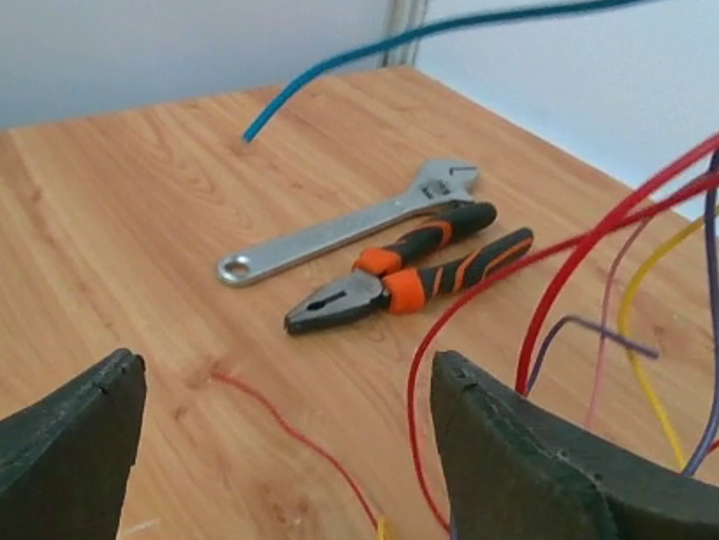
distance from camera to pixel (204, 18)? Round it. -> About 64 cm.
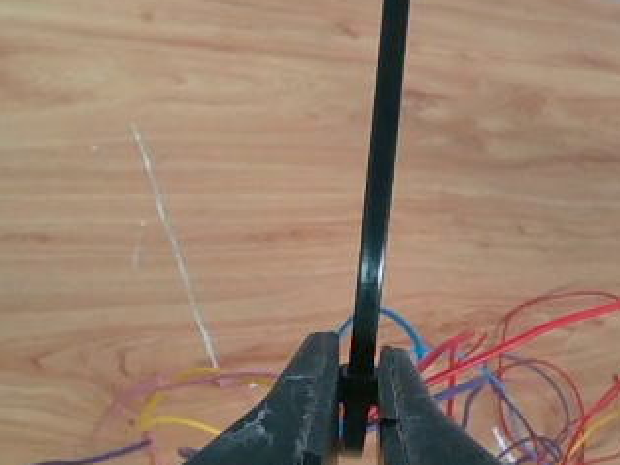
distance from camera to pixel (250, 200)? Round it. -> About 47 cm.
